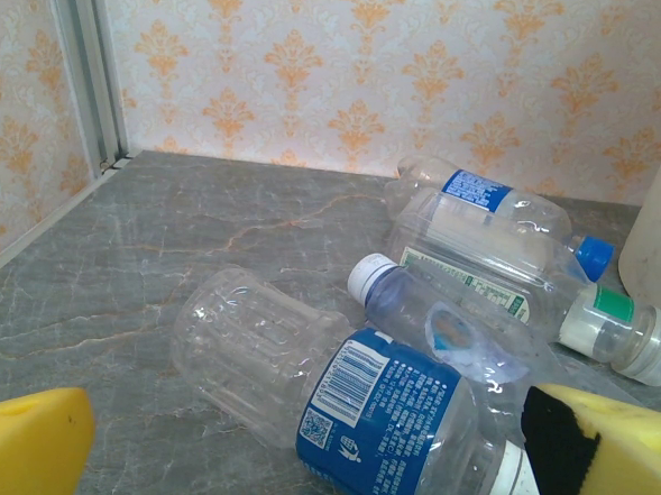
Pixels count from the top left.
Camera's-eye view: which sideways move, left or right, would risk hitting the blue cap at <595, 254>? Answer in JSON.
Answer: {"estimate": "right"}
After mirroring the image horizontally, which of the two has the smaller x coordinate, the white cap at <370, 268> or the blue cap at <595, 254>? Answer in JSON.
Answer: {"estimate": "the blue cap"}
